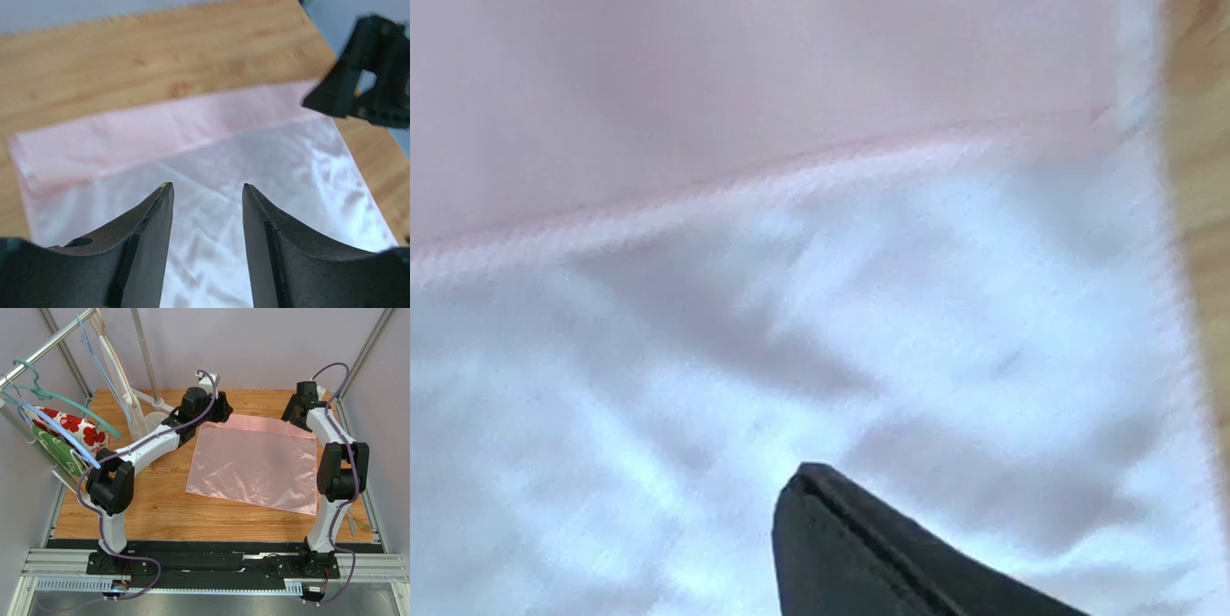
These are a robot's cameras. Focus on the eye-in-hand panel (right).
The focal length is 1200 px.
<question>In this picture, how far from the camera is the narrow strip seen at (455,71), in centimeters?</question>
<answer>About 21.8 cm</answer>
<question>Could you tell me how far apart the narrow strip seen at (455,71) and the spot at pixel (1099,117) really are, in centimeters?</question>
<answer>About 11.9 cm</answer>
<question>How far apart are the spot at pixel (572,190) and the spot at pixel (555,89) in real space, point to point, in centimeters?</question>
<answer>About 1.9 cm</answer>
<question>the spot at pixel (485,318) further than 50 cm from cam</question>
<answer>No</answer>
<question>Give me the direct distance from the spot at pixel (830,37) to the spot at pixel (889,276). I need it in centimeters.</question>
<answer>About 4.6 cm</answer>
<question>what's the real distance the spot at pixel (485,318) to the spot at pixel (1048,326)
I need it in centimeters.</question>
<answer>About 10.7 cm</answer>
<question>What's the depth to the spot at pixel (1048,326), in centimeters?</question>
<answer>About 24.4 cm</answer>
<question>What's the camera's distance to the spot at pixel (572,190), in centimeters?</question>
<answer>About 22.6 cm</answer>
